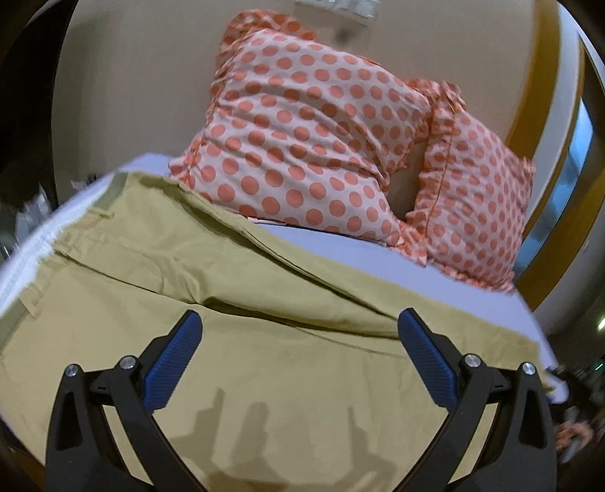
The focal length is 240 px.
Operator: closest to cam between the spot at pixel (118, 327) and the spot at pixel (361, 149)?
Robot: The spot at pixel (118, 327) is the nearer one.
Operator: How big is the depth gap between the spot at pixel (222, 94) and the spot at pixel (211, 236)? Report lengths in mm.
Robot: That's about 63 mm.
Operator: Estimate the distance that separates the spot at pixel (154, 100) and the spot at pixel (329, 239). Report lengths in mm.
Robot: The distance is about 542 mm.
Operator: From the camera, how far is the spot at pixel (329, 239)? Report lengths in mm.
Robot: Looks like 391 mm.
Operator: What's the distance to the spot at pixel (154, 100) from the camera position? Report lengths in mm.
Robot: About 419 mm.
